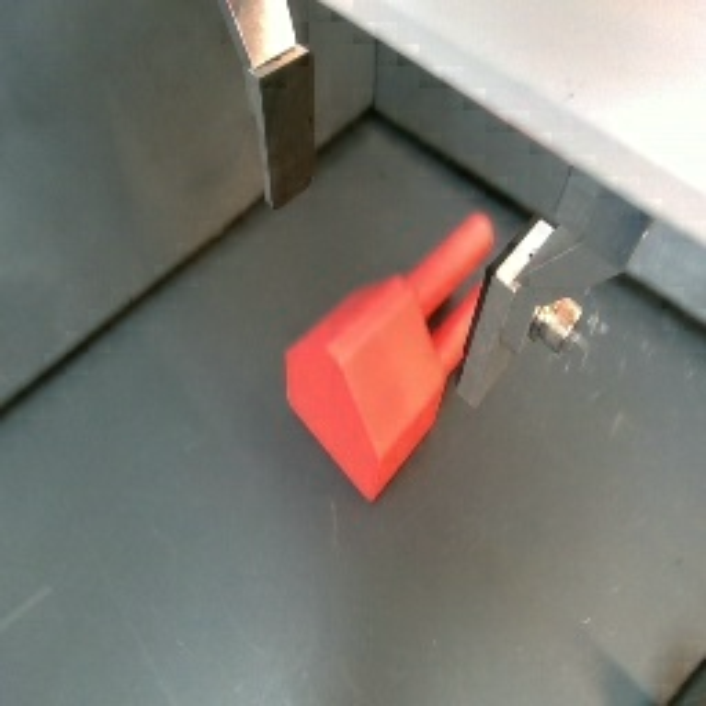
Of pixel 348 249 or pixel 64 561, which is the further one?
pixel 348 249

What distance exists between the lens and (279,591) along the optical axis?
0.541 feet

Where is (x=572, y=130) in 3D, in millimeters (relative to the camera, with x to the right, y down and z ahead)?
(35, -26, 65)

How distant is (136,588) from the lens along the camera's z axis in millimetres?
165

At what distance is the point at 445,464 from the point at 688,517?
10.0 centimetres

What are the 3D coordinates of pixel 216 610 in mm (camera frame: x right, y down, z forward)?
(-48, 72, 162)

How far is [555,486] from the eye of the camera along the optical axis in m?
0.18

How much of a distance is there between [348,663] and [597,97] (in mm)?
148

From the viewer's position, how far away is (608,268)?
93 millimetres

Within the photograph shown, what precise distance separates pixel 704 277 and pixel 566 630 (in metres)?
0.15

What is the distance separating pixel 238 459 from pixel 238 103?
15.5 cm

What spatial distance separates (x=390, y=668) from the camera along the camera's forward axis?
15.3cm

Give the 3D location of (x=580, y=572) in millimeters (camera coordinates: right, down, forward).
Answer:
(92, 63, 167)

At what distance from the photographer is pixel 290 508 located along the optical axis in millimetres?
180

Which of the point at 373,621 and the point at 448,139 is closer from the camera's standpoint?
the point at 373,621

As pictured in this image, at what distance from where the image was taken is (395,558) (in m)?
0.17

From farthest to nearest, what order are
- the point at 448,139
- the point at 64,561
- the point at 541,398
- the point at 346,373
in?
the point at 448,139 > the point at 541,398 > the point at 64,561 > the point at 346,373

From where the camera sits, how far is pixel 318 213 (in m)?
0.26

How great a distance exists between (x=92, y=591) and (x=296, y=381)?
9.9 centimetres

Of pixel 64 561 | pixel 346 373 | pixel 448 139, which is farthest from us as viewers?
pixel 448 139

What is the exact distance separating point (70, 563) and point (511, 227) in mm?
255

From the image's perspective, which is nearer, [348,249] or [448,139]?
[348,249]

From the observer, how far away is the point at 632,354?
214mm
